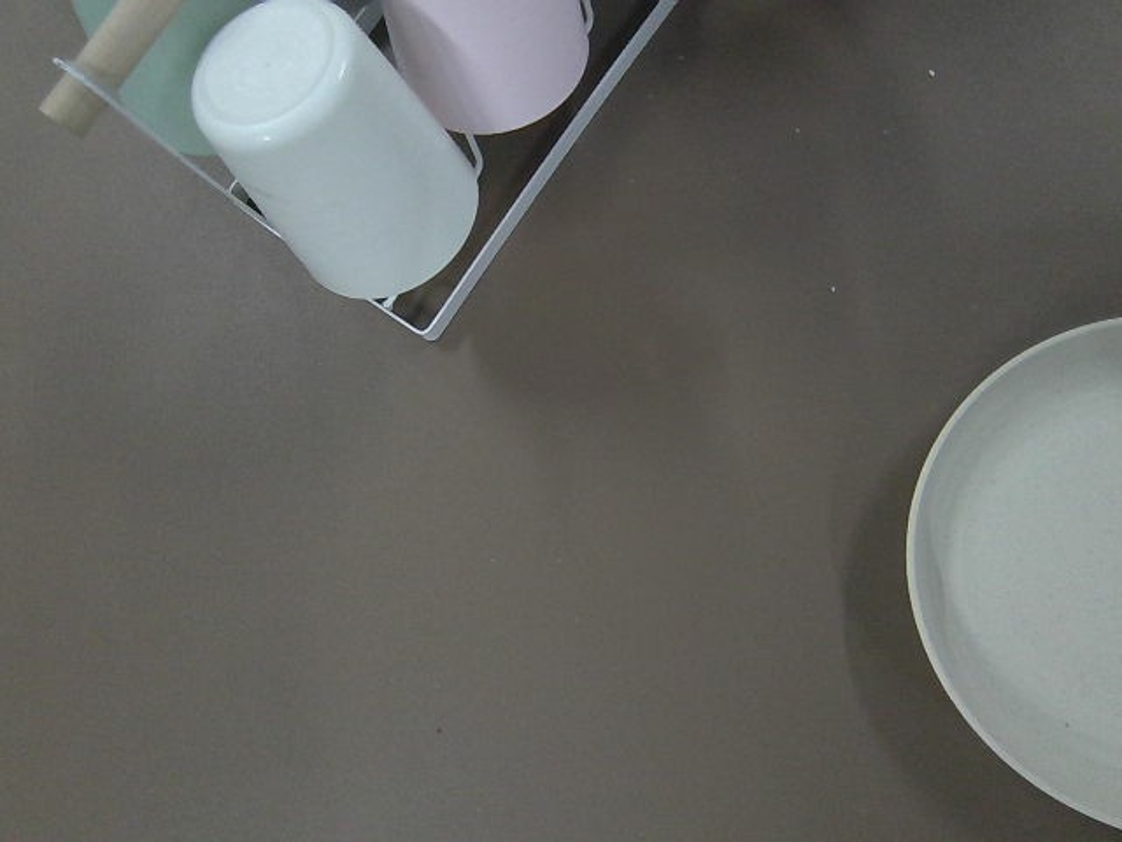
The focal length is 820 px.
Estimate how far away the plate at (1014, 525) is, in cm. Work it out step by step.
True size ~ 15.6 cm
Edges: (1015, 360), (1015, 767)
Size in pixels = 767 - 360 = 407 px
Distance from the camera = focal length * true size / size in pixels = 820 * 15.6 / 407 = 31.4 cm
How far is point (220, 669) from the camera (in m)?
0.389
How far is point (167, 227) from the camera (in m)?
0.426
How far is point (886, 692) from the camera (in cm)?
34.1
